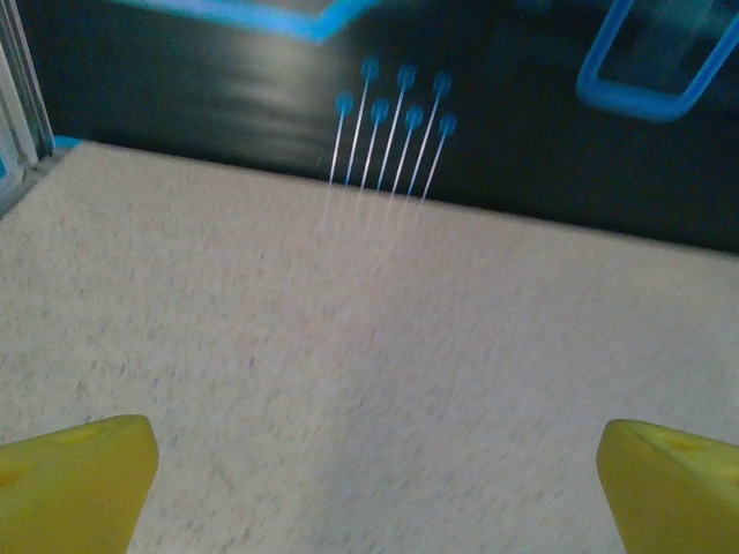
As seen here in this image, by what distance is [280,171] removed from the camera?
1.705 feet

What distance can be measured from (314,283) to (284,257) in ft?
0.130

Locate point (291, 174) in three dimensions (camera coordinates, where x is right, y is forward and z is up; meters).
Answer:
(-0.090, 0.522, 0.118)

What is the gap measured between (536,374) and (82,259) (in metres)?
0.373

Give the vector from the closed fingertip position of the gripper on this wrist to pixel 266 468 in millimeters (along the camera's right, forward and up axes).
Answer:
(-62, 171, -79)

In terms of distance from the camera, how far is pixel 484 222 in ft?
1.682

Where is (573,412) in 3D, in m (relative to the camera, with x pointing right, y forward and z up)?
(0.155, 0.340, -0.104)

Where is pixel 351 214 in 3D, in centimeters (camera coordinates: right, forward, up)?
(-1.9, 47.1, 6.5)

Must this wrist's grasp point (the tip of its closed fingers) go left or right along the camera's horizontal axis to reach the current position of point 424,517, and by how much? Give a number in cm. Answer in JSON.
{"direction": "right", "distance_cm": 3.1}

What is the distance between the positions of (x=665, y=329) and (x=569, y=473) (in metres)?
0.222

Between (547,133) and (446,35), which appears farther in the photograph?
(547,133)

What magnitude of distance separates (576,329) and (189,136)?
1.461 feet

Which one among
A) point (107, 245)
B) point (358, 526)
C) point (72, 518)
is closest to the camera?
point (72, 518)

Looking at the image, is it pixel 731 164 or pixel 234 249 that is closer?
pixel 234 249

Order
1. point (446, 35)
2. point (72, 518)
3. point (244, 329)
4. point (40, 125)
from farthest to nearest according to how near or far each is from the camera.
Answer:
point (40, 125)
point (446, 35)
point (244, 329)
point (72, 518)

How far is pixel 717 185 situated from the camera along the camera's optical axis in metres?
0.528

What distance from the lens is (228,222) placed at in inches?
16.58

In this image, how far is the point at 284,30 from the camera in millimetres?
423

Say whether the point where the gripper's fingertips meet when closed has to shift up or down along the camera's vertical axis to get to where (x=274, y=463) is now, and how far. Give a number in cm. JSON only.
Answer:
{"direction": "down", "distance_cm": 7.7}

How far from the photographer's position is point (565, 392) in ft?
1.156

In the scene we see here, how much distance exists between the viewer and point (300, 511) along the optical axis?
0.250m

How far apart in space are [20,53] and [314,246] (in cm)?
33.4

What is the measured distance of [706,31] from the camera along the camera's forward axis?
42.0 cm

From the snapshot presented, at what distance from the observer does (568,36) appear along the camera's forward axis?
1.387ft

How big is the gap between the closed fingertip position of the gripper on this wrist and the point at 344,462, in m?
0.201

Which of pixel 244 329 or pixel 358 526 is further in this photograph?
pixel 244 329

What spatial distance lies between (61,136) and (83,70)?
0.087 metres
